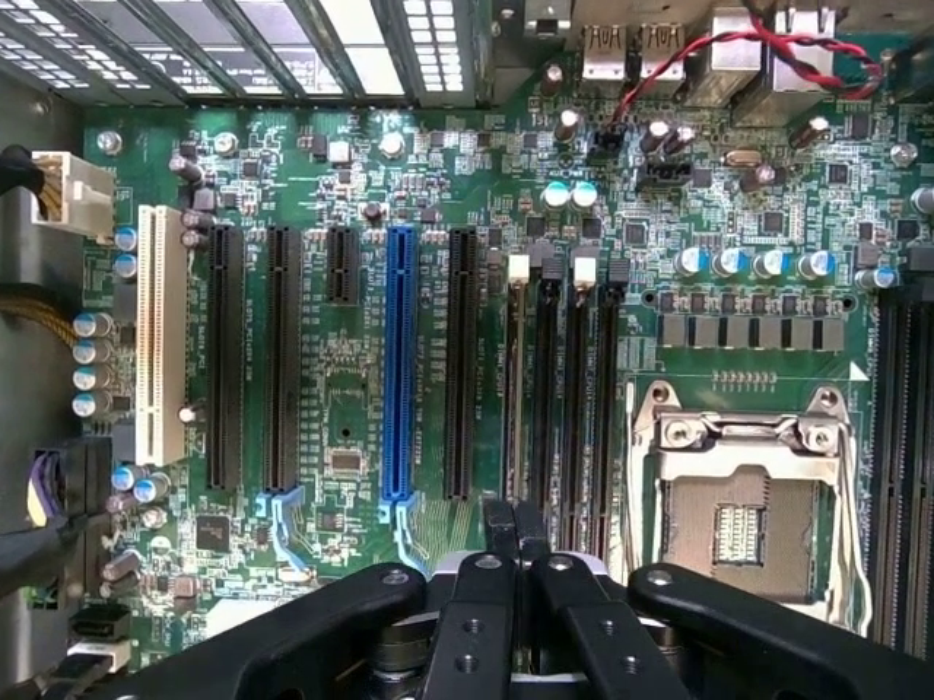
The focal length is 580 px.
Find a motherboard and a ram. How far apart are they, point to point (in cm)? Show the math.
Motherboard: at (352, 422), depth: about 19.9 cm
Ram: at (514, 379), depth: about 19.4 cm
Difference in the image plane: about 5.7 cm
Depth difference = 19.9 - 19.4 = 0.5 cm
Distance = sqrt(difference in the image plane^2 + depth difference^2) = sqrt(5.7^2 + 0.5^2) = 5.7 cm
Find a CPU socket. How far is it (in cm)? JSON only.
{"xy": [745, 511], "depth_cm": 19.1}
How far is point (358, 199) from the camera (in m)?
0.197
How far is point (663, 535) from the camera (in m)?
0.192
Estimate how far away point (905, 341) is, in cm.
18.8
